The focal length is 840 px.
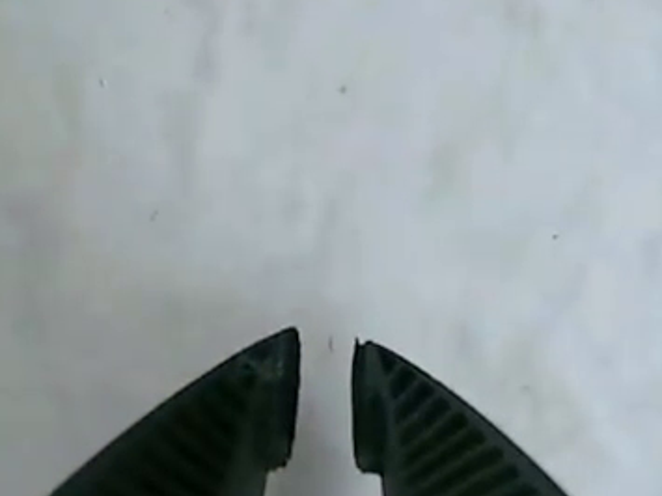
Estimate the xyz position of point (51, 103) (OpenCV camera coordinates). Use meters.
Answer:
(-0.052, -0.027, 0.160)

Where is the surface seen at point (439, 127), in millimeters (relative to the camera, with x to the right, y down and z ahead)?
(21, -23, 161)

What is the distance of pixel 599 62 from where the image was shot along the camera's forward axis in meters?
0.161

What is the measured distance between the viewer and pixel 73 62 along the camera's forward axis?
161 millimetres

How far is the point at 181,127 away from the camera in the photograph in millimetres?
160

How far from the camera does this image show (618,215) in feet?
0.522

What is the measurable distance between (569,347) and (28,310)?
101mm

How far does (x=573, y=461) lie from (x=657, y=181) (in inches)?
2.19

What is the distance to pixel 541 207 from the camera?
0.159 metres

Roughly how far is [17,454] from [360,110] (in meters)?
0.089

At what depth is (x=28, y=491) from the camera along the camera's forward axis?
0.505ft

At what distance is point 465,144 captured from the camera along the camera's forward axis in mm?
161

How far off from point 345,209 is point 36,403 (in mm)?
67

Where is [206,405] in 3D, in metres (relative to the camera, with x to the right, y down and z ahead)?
(-0.017, 0.021, 0.113)

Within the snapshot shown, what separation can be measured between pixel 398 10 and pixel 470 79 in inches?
0.76

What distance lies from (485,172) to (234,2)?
0.058 metres

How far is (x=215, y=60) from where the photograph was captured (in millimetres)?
161

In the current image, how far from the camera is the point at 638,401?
0.156 m
